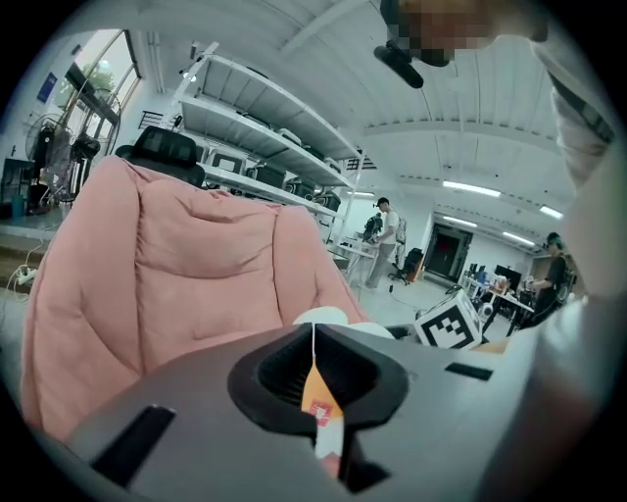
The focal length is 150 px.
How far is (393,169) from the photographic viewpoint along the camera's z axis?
11.137 feet

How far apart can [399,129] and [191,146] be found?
2.828 metres

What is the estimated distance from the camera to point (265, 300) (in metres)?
0.400

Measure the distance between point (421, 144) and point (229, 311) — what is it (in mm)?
3636

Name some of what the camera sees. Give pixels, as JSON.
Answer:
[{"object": "person", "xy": [387, 245]}]

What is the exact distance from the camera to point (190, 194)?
0.284m

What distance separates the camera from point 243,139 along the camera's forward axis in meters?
1.161

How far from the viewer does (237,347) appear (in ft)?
0.225

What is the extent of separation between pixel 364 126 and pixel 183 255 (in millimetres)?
3354

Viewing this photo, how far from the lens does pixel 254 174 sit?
1202 millimetres

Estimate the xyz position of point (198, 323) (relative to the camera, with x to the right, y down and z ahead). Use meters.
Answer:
(-0.260, 0.165, 0.269)

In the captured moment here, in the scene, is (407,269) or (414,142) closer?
(414,142)

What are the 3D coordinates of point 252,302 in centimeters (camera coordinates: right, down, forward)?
(-16.5, 14.1, 37.6)

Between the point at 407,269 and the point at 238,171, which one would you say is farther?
the point at 407,269

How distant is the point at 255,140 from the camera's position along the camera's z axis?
1.156 m

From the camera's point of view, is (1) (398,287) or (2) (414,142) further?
(1) (398,287)

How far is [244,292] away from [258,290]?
1.54 inches

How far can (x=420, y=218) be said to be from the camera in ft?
12.727
